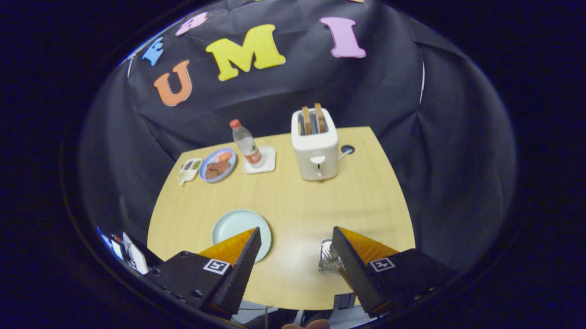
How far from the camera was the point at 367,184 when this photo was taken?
0.426 metres

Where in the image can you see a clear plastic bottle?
(246, 145)

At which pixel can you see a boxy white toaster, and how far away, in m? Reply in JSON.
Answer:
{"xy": [315, 148], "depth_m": 0.355}

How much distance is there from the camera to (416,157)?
61.5 centimetres

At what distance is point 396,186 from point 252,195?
477mm

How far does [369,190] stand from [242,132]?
44.5 centimetres

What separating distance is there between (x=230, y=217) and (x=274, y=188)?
0.185 metres

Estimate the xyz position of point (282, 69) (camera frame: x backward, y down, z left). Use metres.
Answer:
(-0.507, -0.494, 0.064)

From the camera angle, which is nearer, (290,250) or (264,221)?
(290,250)

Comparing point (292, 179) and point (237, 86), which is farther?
point (237, 86)

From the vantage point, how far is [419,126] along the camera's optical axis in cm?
53.4

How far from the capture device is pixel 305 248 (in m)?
0.326

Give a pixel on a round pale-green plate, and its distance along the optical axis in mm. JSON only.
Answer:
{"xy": [238, 224], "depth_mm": 396}

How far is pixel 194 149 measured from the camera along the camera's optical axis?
0.841 meters

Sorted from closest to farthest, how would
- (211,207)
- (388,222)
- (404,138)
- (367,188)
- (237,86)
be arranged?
(388,222)
(367,188)
(211,207)
(237,86)
(404,138)

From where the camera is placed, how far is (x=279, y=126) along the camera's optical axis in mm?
751

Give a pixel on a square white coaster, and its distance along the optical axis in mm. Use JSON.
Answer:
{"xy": [266, 161], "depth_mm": 571}

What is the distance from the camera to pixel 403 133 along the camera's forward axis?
659mm

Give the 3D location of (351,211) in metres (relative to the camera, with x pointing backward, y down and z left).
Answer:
(-0.378, 0.145, -0.153)

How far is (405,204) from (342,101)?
586mm

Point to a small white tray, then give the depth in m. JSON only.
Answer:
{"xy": [189, 170], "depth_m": 0.598}

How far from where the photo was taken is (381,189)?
0.402 m
